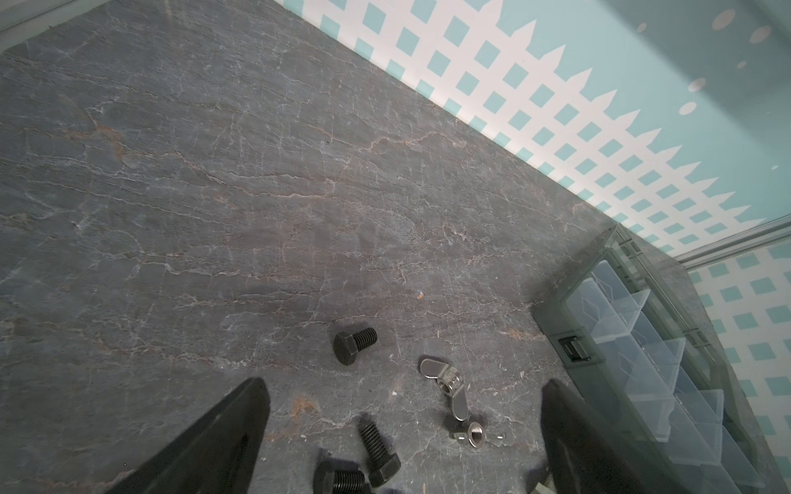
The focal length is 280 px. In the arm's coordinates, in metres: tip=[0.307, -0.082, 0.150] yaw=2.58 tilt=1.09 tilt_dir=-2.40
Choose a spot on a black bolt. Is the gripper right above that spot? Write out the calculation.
Black bolt: pixel (347, 343)
Spot straight below the gripper: (309, 413)
Offset right in the image: about 0.017 m
Offset up in the image: about 0.043 m
Image right, in the arm's axes = (cos(yaw), sin(yaw)) = (cos(2.58), sin(2.58)) = (-0.846, 0.533)
Image up, in the arm's axes = (-sin(yaw), cos(yaw)) = (-0.533, -0.846)
Move = offset right * image right + offset up * image up = 0.017 * (-0.846, 0.533) + 0.043 * (-0.533, -0.846) = (-0.037, -0.027) m
New position = tip + move = (0.307, -0.082) + (-0.037, -0.027) = (0.270, -0.109) m
Length of the move = sqrt((-0.037)^2 + (-0.027)^2) = 0.046 m
Lined up (within 0.02 m)? 0.046 >= 0.02, so no
